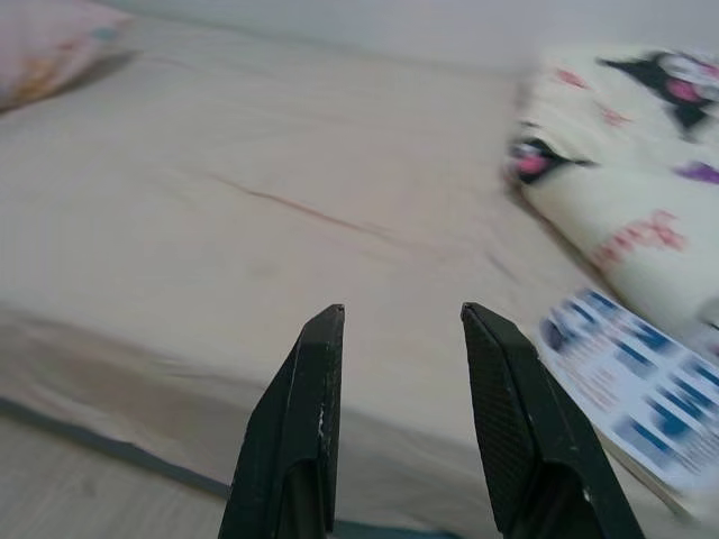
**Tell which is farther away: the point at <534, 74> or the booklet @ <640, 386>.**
It's the point at <534, 74>.

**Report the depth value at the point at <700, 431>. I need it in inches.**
Roughly 15.8 inches from the viewpoint.

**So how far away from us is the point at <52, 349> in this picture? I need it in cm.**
55.4 centimetres or so.

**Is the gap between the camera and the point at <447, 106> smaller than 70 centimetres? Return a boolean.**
False

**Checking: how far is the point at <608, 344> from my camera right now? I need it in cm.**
Around 47.5 centimetres.

